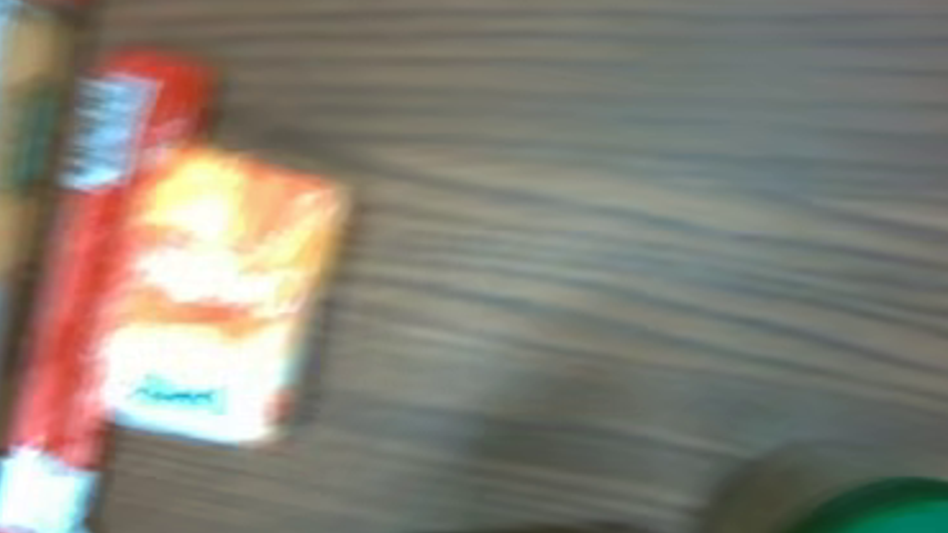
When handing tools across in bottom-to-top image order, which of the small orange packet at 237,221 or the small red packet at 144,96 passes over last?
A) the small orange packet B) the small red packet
B
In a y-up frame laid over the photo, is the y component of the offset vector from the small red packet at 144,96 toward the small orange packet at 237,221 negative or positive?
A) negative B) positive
A
